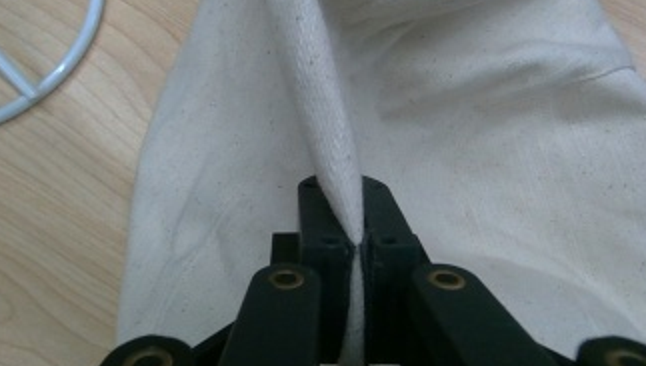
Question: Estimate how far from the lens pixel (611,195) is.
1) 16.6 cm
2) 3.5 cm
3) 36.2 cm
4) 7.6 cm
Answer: 1

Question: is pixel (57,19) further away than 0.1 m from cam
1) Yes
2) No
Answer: 1

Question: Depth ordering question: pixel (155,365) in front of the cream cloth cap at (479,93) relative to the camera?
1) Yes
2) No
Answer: 1

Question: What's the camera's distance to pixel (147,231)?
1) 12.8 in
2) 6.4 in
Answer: 2

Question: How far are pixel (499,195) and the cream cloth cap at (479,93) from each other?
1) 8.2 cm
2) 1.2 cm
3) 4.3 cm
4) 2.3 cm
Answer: 3

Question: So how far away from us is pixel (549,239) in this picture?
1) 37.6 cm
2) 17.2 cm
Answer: 2

